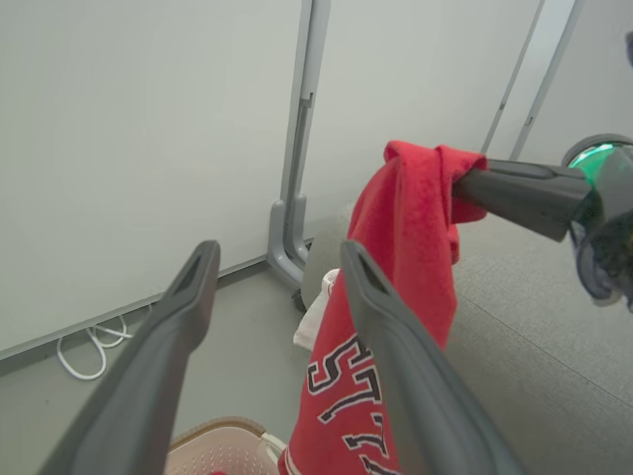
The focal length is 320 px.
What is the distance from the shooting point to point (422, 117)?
1048mm

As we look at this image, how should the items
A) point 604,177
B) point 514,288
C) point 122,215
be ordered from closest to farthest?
point 604,177
point 514,288
point 122,215

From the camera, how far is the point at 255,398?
619mm

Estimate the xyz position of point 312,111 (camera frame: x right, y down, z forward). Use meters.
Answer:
(-0.012, -0.297, 0.751)

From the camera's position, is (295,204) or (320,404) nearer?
(320,404)

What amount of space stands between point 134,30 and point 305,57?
34.8 centimetres

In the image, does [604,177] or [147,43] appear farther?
[147,43]

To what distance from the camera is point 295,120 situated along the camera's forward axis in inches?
28.84

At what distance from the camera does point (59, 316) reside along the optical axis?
56.2 centimetres

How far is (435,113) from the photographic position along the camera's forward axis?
1090 millimetres

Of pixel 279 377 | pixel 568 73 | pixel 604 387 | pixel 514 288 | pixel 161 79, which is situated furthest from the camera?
pixel 568 73

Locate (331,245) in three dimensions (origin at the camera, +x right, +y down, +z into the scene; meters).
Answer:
(0.025, 0.013, 0.598)

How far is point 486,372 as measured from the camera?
40.8 cm

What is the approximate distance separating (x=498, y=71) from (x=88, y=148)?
1.362 meters

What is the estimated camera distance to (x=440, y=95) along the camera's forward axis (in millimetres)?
1054

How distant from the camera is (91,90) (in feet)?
1.426

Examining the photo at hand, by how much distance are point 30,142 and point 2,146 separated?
0.032 metres

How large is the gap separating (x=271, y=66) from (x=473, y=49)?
0.775 meters

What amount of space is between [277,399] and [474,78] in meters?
1.181

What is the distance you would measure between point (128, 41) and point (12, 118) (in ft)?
0.634

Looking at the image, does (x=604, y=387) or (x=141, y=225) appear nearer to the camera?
(x=604, y=387)

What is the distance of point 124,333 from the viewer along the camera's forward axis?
673 mm

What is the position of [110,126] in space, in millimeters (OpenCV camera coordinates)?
(-326, -175, 475)
